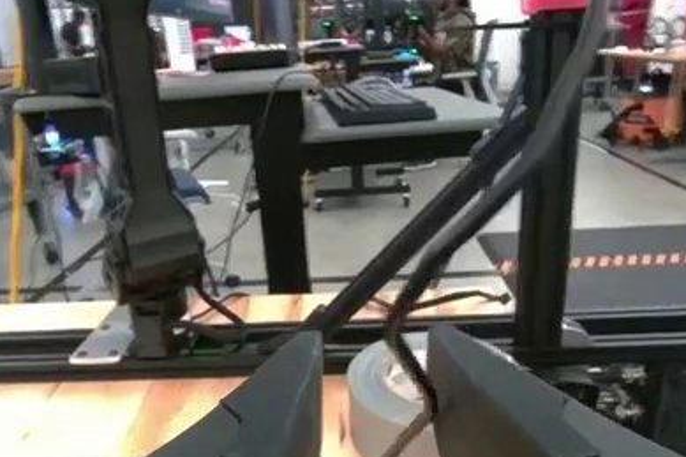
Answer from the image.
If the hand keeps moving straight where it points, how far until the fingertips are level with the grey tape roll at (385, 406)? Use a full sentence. To be level with the grey tape roll at (385, 406), the gripper must still advance 256 millimetres.
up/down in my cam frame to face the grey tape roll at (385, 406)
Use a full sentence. To be aimed dead at the grey tape roll at (385, 406), I should move in my camera view down.
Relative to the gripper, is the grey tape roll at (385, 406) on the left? no
